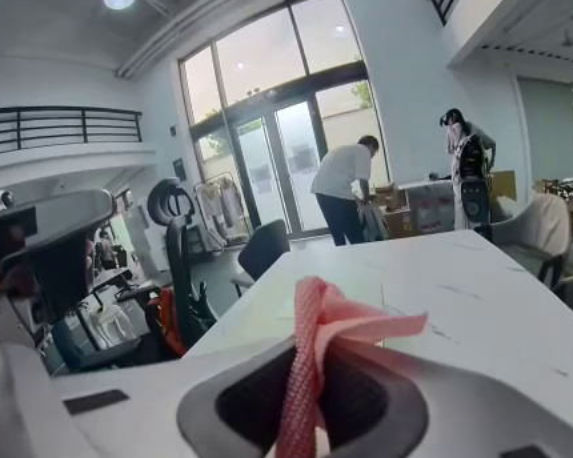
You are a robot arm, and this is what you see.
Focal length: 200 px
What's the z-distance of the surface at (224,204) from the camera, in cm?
358.8 centimeters
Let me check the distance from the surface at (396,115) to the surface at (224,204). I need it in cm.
316.3 centimeters
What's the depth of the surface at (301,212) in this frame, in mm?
3698 millimeters
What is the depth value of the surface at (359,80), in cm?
272.8 centimeters
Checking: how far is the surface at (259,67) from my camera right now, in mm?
3219 millimeters
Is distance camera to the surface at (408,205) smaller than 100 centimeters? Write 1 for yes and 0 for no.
0
